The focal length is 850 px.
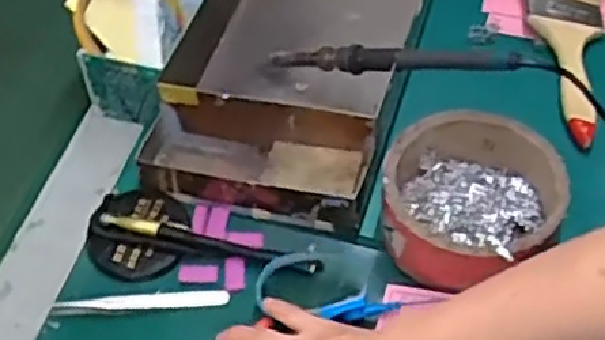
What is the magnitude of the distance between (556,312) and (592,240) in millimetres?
44

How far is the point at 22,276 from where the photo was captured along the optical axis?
23.02 inches

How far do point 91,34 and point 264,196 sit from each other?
7.01 inches

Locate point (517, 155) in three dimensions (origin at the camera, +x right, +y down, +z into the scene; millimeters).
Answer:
(155, -10, 606)

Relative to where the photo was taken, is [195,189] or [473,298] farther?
[195,189]

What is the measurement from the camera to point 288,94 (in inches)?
26.79

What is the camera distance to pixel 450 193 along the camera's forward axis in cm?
60.0

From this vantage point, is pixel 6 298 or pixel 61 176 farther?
pixel 61 176

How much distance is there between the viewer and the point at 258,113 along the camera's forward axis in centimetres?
59.7

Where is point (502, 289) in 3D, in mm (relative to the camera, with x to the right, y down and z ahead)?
(102, 61, 429)

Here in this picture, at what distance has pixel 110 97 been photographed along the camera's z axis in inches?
25.56

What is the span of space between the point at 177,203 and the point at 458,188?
0.657 feet

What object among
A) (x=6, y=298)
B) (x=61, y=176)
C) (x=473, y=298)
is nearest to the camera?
(x=473, y=298)

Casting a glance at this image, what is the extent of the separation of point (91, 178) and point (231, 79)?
13.6cm

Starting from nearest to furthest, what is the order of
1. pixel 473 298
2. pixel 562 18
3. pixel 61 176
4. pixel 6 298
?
pixel 473 298, pixel 6 298, pixel 61 176, pixel 562 18

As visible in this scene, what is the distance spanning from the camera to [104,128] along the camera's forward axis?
0.663m

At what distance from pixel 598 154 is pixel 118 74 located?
361 millimetres

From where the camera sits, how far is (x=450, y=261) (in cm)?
53.4

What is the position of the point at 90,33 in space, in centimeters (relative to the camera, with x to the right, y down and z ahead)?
(-15.3, -10.0, 63.2)

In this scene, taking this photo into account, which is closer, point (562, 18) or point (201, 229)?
point (201, 229)

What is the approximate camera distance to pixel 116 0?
2.162 feet

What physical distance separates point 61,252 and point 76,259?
0.012m

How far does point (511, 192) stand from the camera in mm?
606
